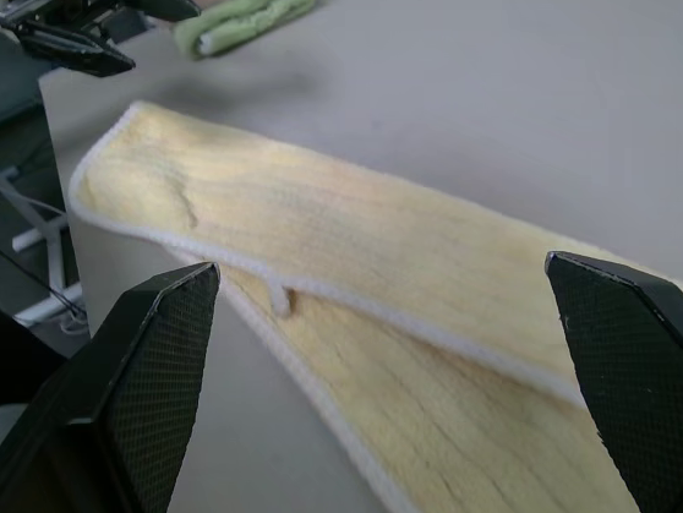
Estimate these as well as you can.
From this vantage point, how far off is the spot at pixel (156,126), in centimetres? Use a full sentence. The spot at pixel (156,126) has a depth from the camera of 41.0 centimetres.
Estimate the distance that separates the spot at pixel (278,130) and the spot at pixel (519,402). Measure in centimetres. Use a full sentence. The direct distance between the spot at pixel (278,130) and the spot at pixel (519,402) works out to 28.2 centimetres.
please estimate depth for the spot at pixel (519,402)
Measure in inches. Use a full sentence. The spot at pixel (519,402) sits 7.4 inches from the camera.
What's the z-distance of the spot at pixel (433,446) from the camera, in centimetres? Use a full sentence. From where the picture was taken, the spot at pixel (433,446) is about 18.5 centimetres away.
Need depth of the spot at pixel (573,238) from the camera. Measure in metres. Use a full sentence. Looking through the camera, the spot at pixel (573,238) is about 0.237 metres away.
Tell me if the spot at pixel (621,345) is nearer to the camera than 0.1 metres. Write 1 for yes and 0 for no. 1
